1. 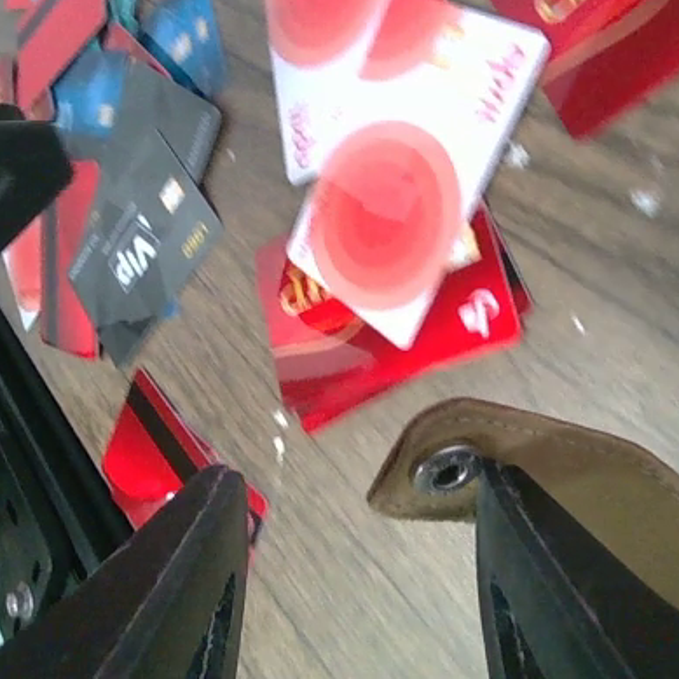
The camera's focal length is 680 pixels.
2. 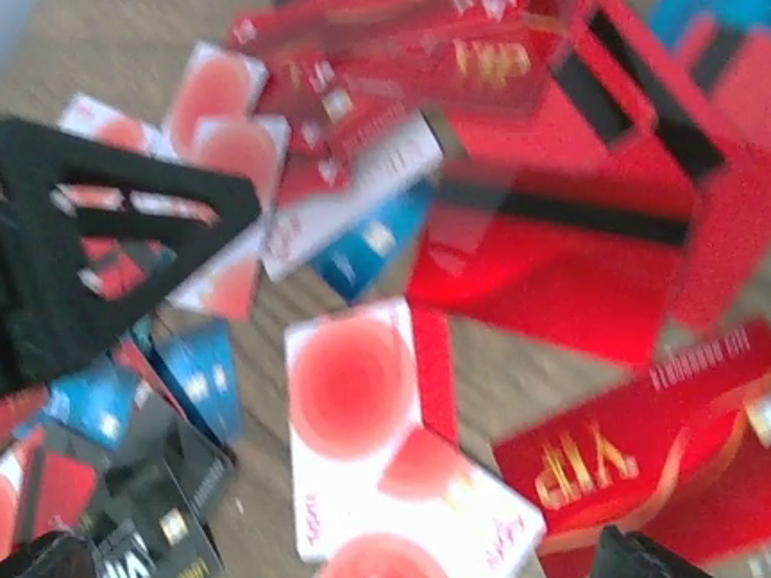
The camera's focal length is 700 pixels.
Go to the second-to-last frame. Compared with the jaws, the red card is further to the left in the image.
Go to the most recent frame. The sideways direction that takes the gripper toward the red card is right.
